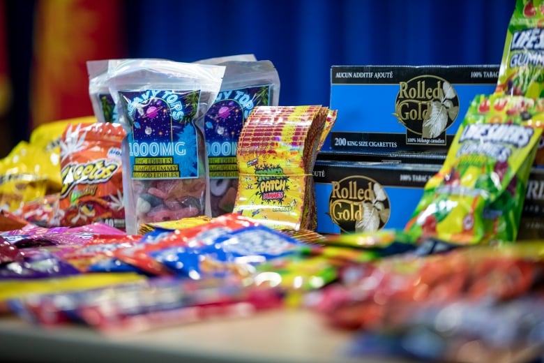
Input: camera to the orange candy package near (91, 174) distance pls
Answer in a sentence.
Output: It's 4.3 feet away.
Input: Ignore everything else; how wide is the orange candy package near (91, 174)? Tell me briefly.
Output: 0.2 feet, roughly.
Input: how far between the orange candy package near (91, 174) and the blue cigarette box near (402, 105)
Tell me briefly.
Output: ~1.2 feet
